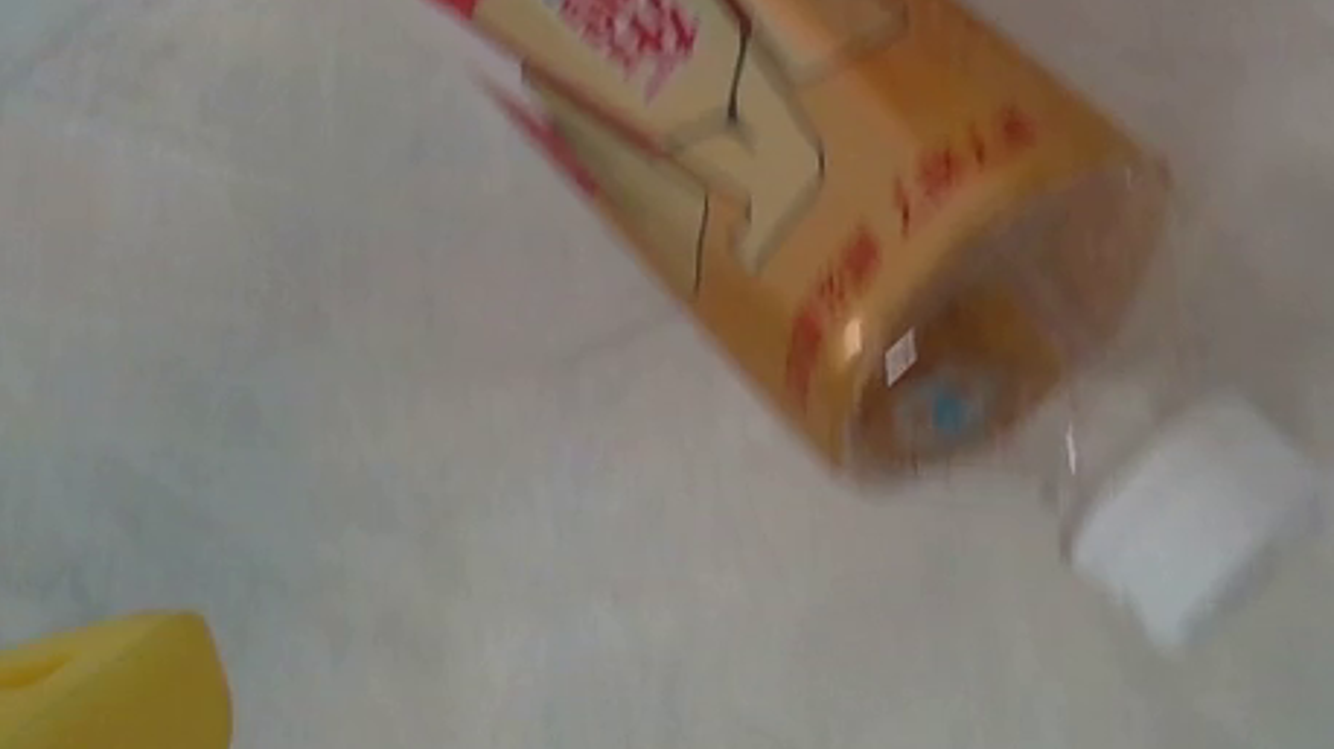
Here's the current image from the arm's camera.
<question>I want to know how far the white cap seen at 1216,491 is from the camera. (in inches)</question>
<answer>Roughly 5.5 inches</answer>
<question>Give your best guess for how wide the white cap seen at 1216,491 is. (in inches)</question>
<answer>Roughly 0.8 inches</answer>
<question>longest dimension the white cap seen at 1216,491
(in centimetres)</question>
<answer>Roughly 2.9 centimetres</answer>
